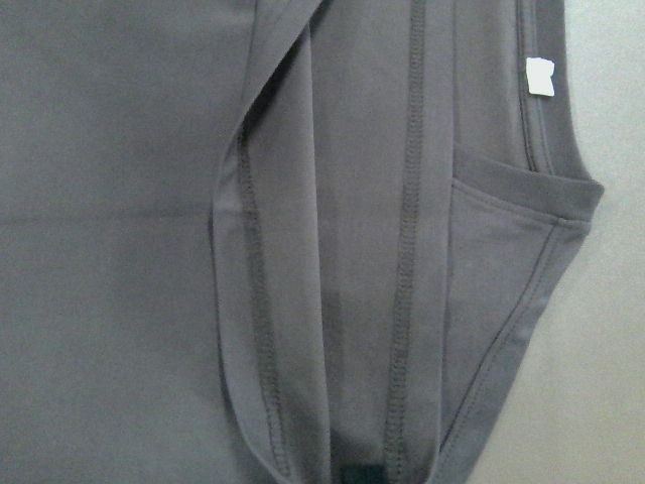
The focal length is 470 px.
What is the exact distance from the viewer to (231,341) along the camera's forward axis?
0.201 m

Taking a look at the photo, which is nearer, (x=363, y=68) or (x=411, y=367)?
(x=411, y=367)

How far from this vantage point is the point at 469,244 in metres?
0.211

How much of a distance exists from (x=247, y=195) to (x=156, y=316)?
0.221 feet

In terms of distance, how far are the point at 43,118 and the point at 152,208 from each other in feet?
0.238

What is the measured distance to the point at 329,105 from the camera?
226 millimetres

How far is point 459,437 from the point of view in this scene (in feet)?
0.640

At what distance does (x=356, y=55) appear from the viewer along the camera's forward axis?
231mm

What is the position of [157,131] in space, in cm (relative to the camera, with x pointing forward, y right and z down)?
(22.4, -8.0, -5.2)

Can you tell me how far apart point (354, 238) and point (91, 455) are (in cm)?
14.5

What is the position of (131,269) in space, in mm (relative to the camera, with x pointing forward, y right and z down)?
(210, -87, 13)

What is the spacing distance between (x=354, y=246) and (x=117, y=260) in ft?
0.353

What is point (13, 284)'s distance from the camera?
0.210 meters

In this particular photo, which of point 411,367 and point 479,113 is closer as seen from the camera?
point 411,367

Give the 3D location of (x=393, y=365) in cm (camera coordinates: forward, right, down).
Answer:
(20.0, 3.0, 5.4)

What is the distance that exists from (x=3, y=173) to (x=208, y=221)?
0.101 m

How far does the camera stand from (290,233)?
8.33 inches

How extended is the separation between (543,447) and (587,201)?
0.109 m

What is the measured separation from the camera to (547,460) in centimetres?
19.3

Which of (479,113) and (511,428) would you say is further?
(479,113)

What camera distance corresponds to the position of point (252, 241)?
21.1 cm
